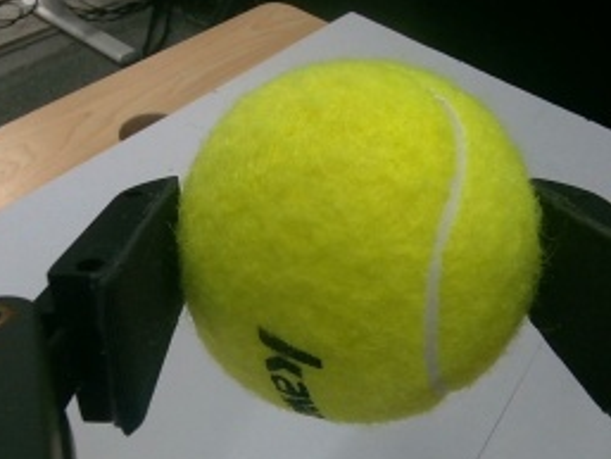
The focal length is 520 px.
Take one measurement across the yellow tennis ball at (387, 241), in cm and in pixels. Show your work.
Real size ≈ 6.5 cm
Opposite edges: (179, 241), (538, 241)
Apparent size = 538 - 179 = 359 px
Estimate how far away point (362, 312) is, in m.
0.082
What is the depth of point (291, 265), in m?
0.082
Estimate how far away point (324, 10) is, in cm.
146.8
